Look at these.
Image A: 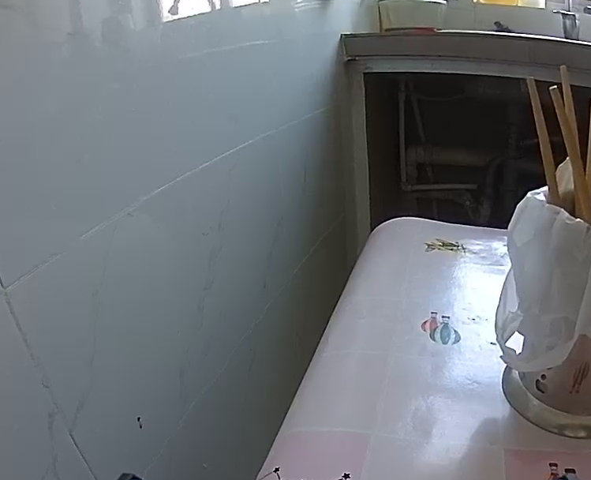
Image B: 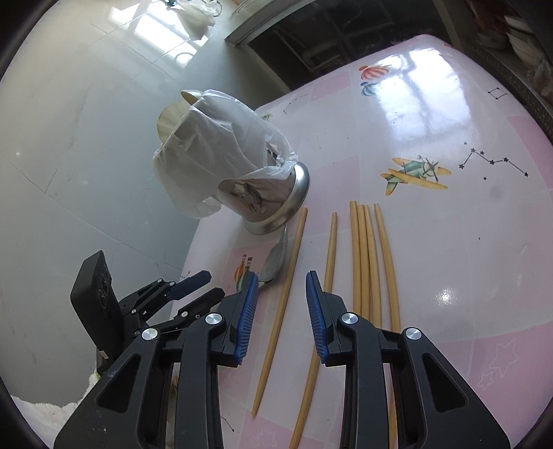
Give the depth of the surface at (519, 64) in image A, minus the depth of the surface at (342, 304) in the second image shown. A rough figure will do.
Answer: 1004 millimetres
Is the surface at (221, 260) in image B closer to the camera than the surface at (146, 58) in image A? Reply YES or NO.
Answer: YES
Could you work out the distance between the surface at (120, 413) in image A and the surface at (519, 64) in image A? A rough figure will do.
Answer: 1161 millimetres
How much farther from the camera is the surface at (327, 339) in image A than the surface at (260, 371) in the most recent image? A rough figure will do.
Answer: 284 millimetres
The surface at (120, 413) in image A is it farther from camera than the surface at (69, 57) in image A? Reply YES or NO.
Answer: YES
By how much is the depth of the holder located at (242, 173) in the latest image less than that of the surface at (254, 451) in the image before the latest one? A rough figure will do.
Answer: 647 millimetres
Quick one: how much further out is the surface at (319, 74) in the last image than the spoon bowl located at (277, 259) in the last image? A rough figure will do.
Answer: 1041 millimetres
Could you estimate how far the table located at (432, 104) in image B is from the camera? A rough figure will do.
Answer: 182 millimetres
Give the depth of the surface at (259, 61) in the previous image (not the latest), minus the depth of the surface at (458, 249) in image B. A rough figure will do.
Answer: 684 millimetres
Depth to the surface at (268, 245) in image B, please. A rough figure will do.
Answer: 261 millimetres
